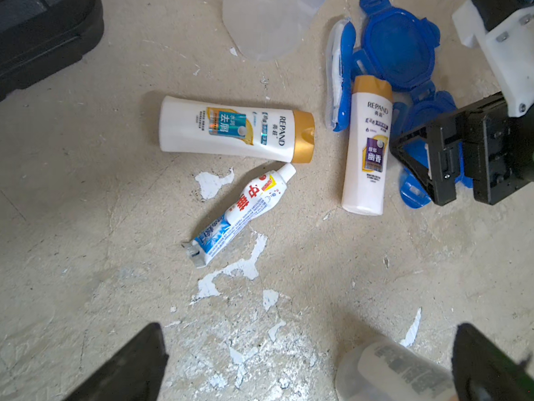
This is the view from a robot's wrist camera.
I'm aiming for the white orange-capped plastic bottle near (235, 129): left or right from here? Answer in JSON.
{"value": "left"}
How far does the TCP still need to travel forward to reach the level of the white orange-capped plastic bottle near (235, 129)? [metres] Answer in JSON.
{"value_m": 0.156}
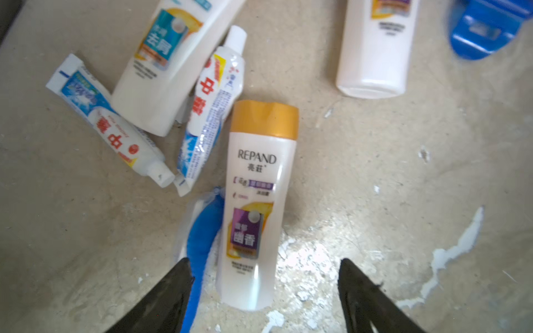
I'm aiming for the toothbrush near (201, 230): left or right from here? Answer in JSON.
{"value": "left"}
How far does the TCP still need to travel forward to reach the level of the bottle near (259, 173)? [metres] Answer in JSON.
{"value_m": 0.032}
